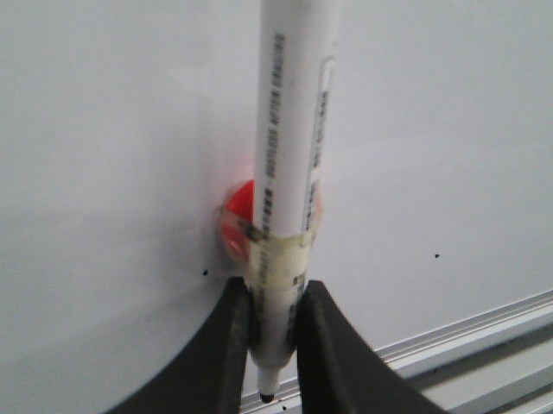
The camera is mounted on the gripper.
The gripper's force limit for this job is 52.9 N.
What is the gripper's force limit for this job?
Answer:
The gripper's force limit is 52.9 N.
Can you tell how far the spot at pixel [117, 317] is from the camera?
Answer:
approximately 12.5 cm
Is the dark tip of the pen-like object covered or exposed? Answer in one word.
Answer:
Exposed
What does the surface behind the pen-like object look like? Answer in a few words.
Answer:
Smooth, pale grey-white surface
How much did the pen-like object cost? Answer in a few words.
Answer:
Can't tell from the photo
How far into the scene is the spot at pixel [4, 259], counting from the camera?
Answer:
approximately 10.6 cm
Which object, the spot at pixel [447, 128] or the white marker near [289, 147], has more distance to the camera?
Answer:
the spot at pixel [447, 128]
